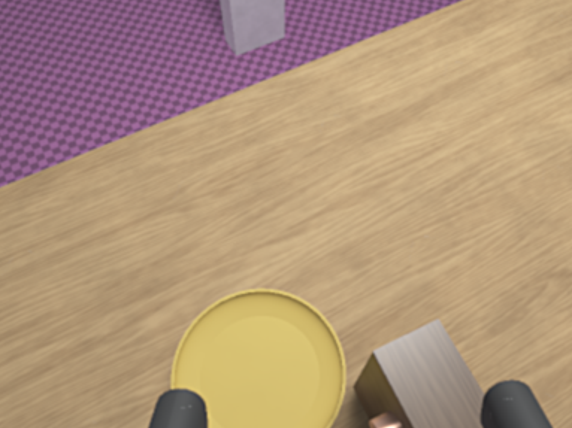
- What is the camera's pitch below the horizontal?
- 62°.
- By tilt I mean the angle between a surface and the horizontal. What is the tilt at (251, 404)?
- 0°.
